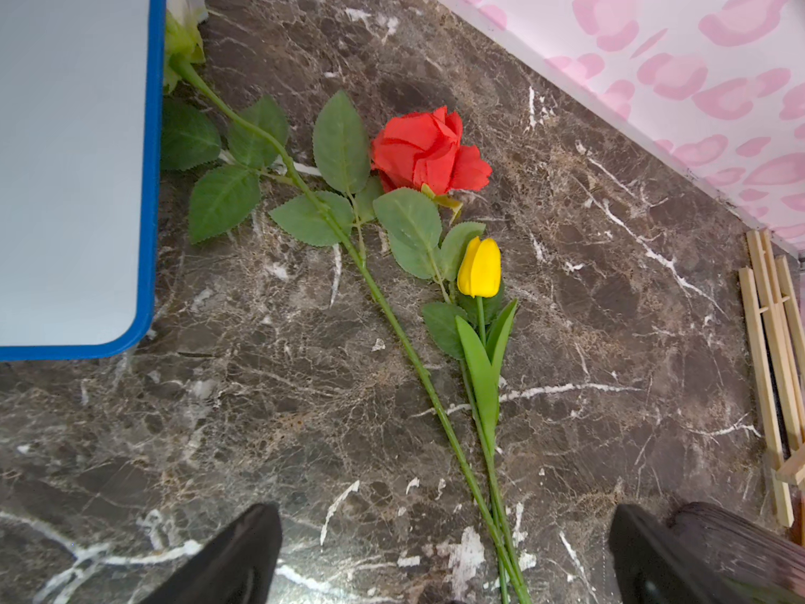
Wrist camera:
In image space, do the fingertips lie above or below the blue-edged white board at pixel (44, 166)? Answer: below
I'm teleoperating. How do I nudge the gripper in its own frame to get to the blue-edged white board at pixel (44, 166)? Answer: 183 mm to the left; 73 mm up; 113 mm forward
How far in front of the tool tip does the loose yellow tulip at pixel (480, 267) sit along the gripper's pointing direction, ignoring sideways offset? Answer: 201 mm
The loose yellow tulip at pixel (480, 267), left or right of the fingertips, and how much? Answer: 27 mm to the right
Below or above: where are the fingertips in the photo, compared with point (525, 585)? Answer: above
